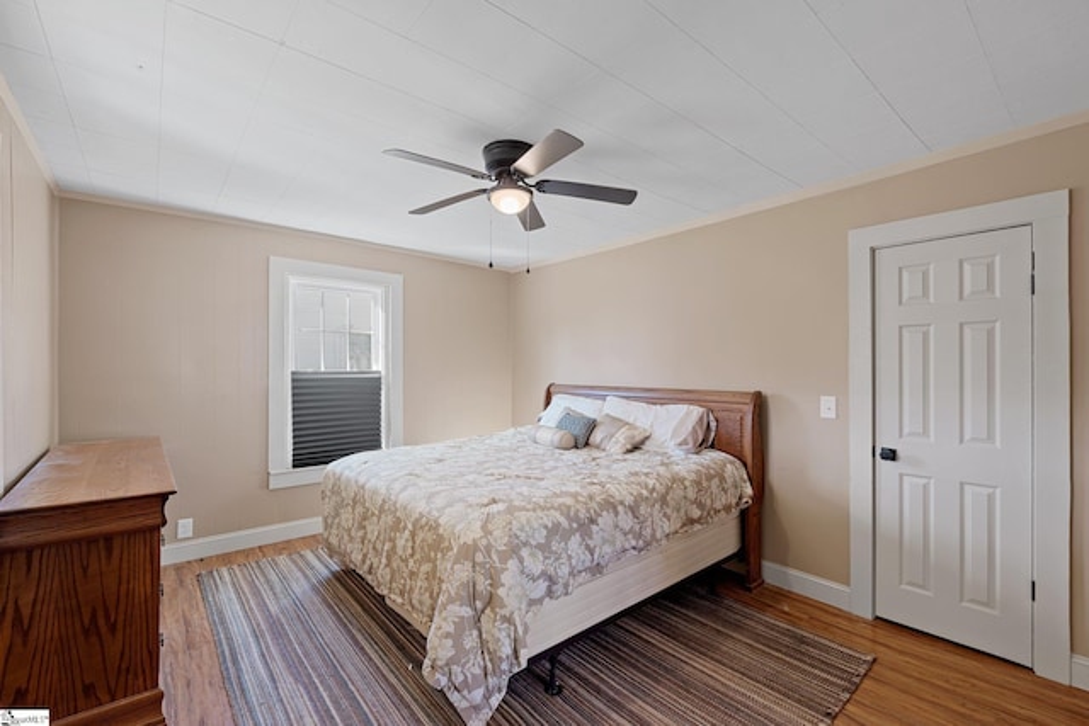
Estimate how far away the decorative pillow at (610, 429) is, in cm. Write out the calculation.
Endpoints: (615, 417), (590, 446)
Actual size ≈ 29.1 cm
Size in pixels = √((615 − 590)² + (446 − 417)²) = 38 px
Focal length ≈ 470 px
Distance = focal length × actual size / size in pixels = 470 × 29.1 / 38 = 359.9 cm
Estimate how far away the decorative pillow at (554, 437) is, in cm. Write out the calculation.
Endpoints: (533, 433), (574, 442)
Actual size ≈ 31.9 cm
Size in pixels = √((574 − 533)² + (442 − 433)²) = 42 px
Distance = focal length × actual size / size in pixels = 470 × 31.9 / 42 = 357.0 cm
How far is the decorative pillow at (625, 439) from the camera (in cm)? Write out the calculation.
Endpoints: (639, 426), (614, 453)
Actual size ≈ 26.3 cm
Size in pixels = √((639 − 614)² + (453 − 426)²) = 37 px
Distance = focal length × actual size / size in pixels = 470 × 26.3 / 37 = 334.1 cm
